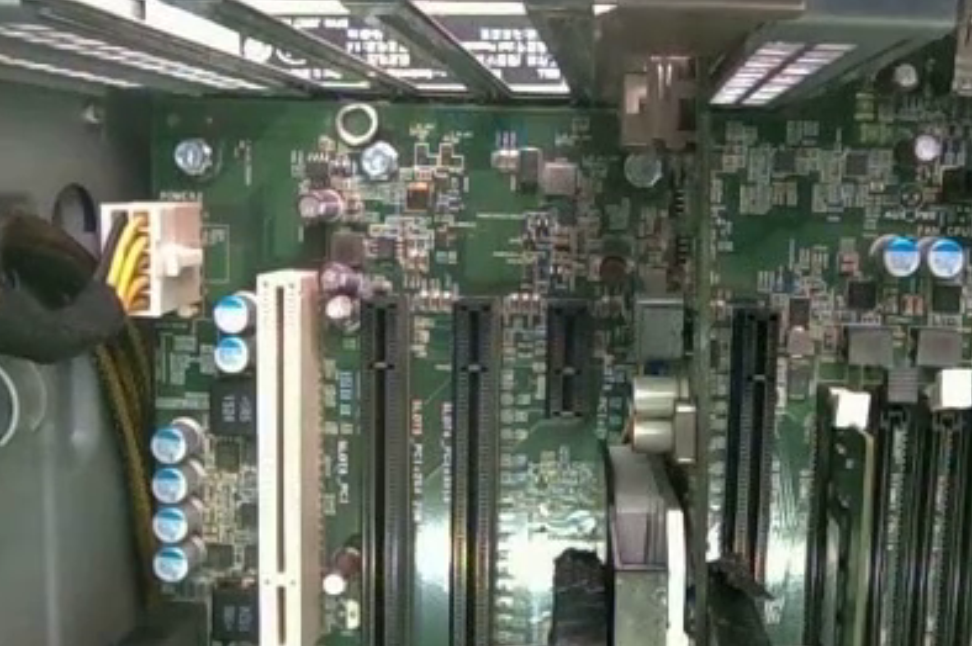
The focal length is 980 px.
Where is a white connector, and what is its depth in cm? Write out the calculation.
Location: (171, 220)
Endpoints: (151, 203), (151, 316)
Span in the image = 316 - 203 = 113 px
Actual span ~ 2.3 cm
Depth = focal length * actual span / span in the image = 980 * 2.3 / 113 = 19.9 cm
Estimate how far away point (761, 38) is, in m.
0.12
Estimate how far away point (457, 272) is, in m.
0.22
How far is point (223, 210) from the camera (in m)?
0.21
